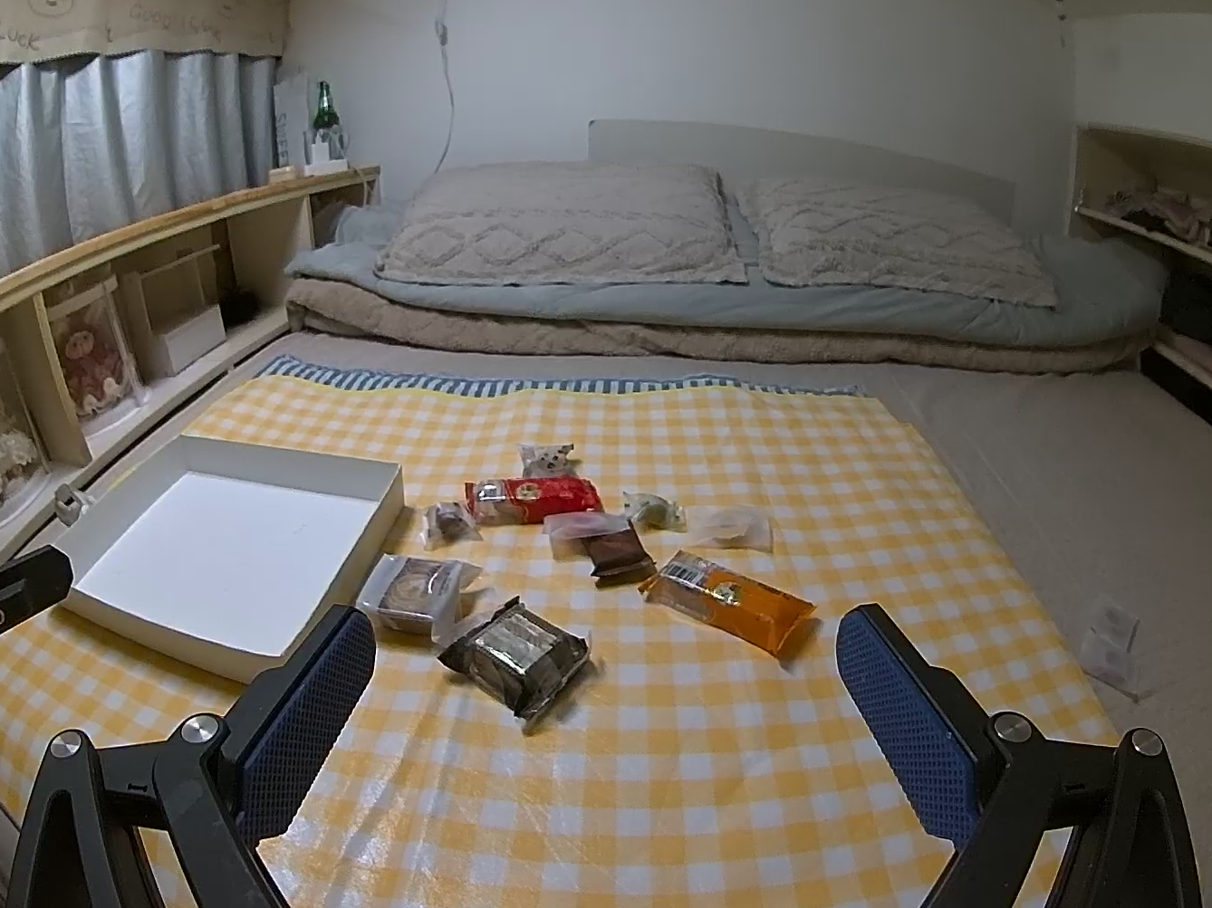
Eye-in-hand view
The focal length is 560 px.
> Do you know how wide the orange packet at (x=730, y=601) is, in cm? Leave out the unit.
4.4
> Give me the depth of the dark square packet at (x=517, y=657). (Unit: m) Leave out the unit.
0.346
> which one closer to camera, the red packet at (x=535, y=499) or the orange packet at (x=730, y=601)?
orange packet
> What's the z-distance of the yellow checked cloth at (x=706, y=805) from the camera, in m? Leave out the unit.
0.274
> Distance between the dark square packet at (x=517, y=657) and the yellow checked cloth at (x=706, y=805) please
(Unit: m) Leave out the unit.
0.155
